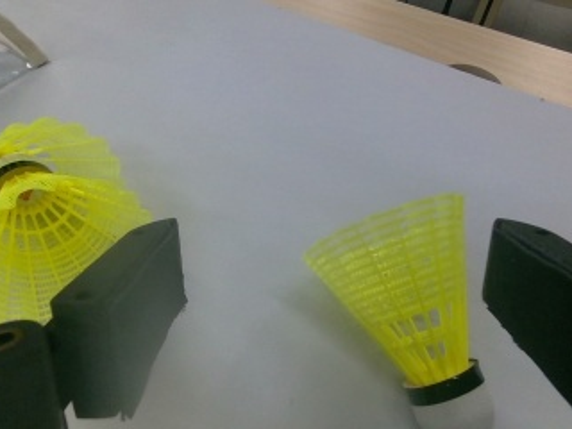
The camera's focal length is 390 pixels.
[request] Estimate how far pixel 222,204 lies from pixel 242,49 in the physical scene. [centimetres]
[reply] 13.5
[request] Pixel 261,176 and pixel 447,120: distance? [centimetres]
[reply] 11.8
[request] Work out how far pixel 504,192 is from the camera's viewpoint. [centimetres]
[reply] 19.9
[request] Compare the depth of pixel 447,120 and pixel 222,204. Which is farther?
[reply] pixel 447,120
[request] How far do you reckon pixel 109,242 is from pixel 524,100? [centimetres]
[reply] 25.3
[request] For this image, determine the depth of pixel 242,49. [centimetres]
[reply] 27.4
